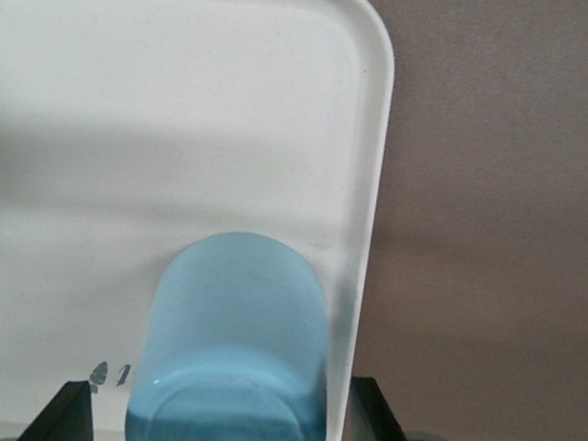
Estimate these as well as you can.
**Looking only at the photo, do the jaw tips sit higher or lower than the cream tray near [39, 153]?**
Lower.

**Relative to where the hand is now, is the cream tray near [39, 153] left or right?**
left

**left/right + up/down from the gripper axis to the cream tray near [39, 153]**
76 millimetres left, 82 millimetres up.

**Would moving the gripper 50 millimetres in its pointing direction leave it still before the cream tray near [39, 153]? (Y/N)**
N.

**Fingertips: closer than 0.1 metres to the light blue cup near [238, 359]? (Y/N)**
Y.

